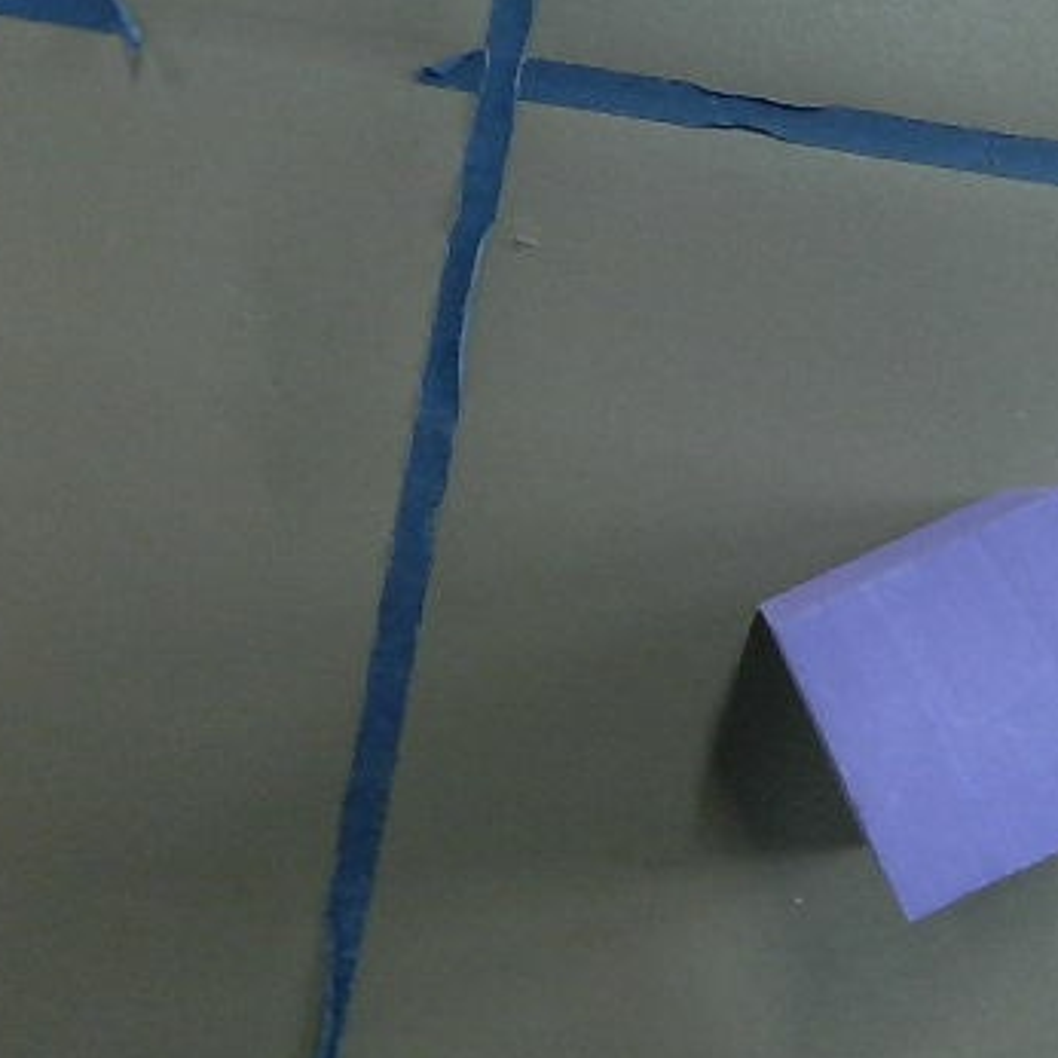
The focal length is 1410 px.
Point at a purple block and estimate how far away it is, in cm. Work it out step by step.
Position in the image: (970, 665)
Edges: (910, 537), (1055, 850)
Span in pixels = √((1055 − 910)² + (850 − 537)²) = 345 px
True span ≈ 6.3 cm
Distance = focal length × true span / span in pixels = 1410 × 6.3 / 345 = 25.7 cm
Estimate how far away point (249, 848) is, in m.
0.32
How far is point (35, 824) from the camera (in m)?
0.32
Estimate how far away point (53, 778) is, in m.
0.32
